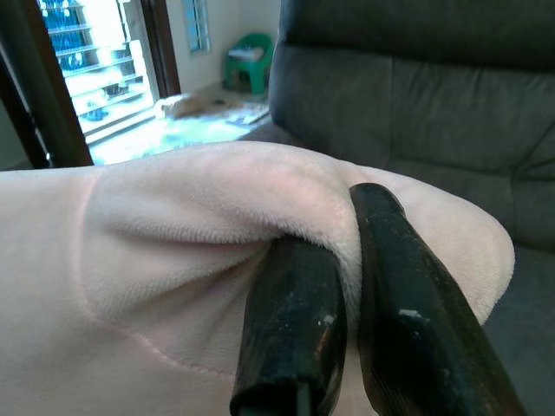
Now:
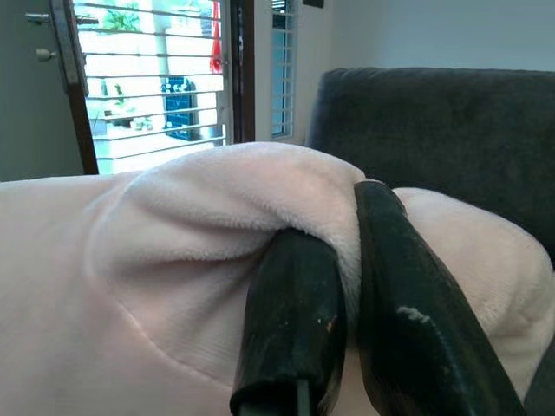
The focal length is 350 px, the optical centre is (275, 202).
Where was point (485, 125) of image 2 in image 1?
out of view
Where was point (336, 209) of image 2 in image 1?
moved
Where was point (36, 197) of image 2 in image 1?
out of view
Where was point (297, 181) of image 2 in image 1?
moved
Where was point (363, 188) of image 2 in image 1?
on the gripper
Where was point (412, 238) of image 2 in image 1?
on the gripper
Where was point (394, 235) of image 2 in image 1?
on the gripper
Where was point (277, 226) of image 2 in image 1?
moved
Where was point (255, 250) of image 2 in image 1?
on the gripper
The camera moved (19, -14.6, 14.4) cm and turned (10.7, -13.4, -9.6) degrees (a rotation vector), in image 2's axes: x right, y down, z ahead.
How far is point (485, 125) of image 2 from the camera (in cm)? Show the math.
In image 1: out of view, so can't triangulate
Depth by eye ~ 43.2 cm
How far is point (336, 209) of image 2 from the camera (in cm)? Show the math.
In image 1: it moved, so can't triangulate
Depth by eye ~ 7.0 cm
